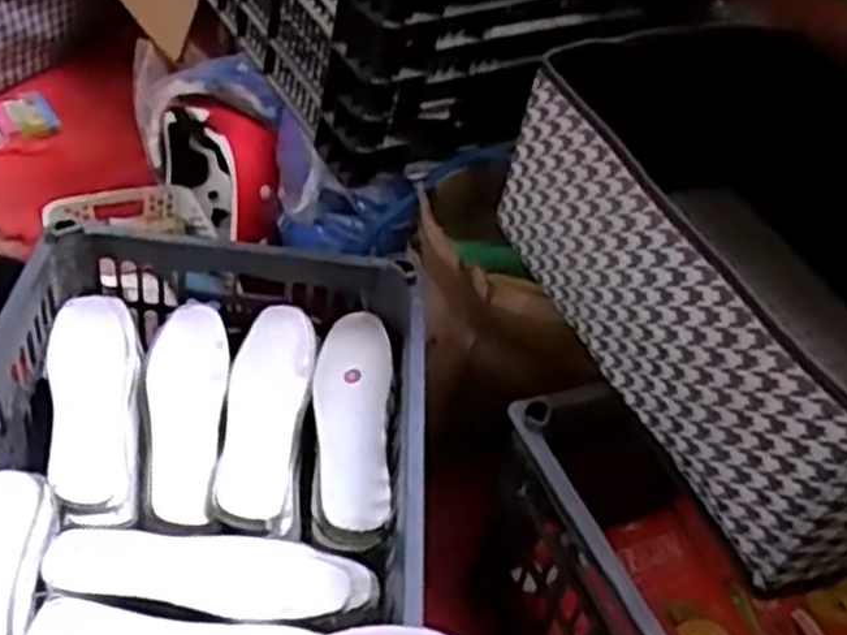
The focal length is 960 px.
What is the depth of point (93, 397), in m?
0.792
